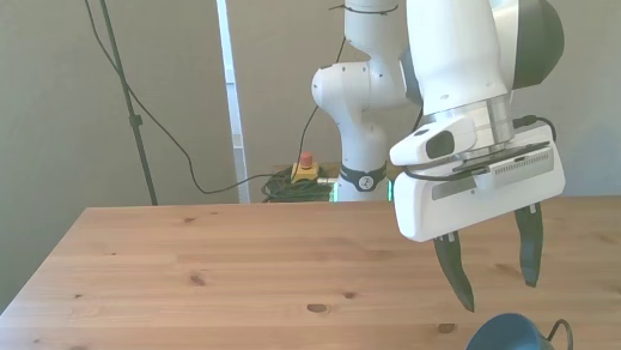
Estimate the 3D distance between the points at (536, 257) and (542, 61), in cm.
21.8
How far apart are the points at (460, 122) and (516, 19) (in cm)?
15.7
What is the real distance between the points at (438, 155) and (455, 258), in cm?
11.8
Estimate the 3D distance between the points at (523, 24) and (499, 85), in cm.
10.1
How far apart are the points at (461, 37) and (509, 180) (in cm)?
16.1
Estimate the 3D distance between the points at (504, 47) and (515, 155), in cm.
12.2
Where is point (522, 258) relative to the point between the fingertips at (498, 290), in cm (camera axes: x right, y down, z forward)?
3.0, -3.7, 0.5
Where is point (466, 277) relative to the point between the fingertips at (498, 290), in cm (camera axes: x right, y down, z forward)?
-4.7, -1.8, -2.6
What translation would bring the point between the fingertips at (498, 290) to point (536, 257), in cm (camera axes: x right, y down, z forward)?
4.1, -3.9, -0.6
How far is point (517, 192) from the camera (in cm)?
51.8
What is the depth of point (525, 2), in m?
0.53
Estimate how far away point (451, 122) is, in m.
0.48
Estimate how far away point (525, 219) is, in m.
0.53
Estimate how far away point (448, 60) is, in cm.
46.4
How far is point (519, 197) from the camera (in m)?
0.52
